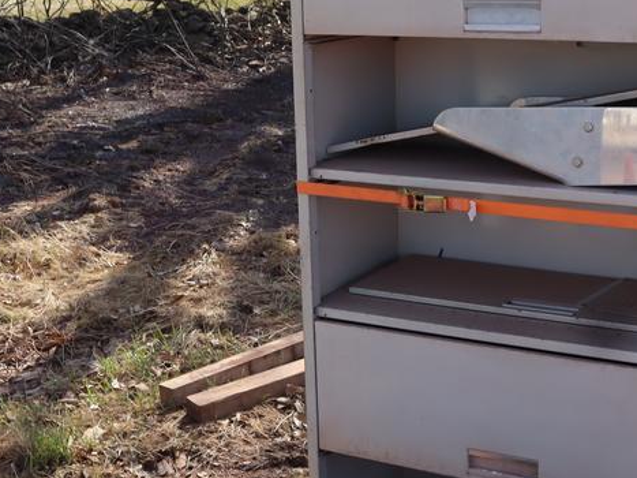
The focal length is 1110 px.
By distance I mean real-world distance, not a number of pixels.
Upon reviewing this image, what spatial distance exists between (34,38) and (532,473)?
8.53 meters

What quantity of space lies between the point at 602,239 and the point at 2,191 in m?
4.72

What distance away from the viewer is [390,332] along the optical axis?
2.80m

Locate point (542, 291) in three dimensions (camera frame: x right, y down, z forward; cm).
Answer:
(60, 14, 295)

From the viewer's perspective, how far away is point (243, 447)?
4133mm

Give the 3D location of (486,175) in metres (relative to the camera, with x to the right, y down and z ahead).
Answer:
(0.41, -0.15, 2.68)

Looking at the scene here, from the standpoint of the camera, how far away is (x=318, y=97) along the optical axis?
2857 millimetres

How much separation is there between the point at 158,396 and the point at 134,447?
37cm

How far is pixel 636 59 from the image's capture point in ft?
9.46

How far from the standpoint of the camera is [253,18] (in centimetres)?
1189

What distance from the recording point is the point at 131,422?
14.1ft

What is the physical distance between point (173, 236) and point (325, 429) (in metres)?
3.42

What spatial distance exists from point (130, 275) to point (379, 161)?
3068 mm

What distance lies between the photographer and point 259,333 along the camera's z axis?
5.06 meters

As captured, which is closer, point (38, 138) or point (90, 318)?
point (90, 318)

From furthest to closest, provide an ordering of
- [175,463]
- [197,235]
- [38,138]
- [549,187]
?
1. [38,138]
2. [197,235]
3. [175,463]
4. [549,187]

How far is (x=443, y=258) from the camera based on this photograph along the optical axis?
3352mm

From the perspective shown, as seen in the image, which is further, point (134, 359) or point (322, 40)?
point (134, 359)

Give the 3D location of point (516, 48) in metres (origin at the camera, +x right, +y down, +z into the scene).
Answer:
(0.55, -0.53, 3.03)

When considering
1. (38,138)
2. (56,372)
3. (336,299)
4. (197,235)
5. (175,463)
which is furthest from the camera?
(38,138)

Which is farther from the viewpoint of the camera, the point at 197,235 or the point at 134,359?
the point at 197,235

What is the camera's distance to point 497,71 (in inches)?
121

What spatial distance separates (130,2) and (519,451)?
31.2 feet
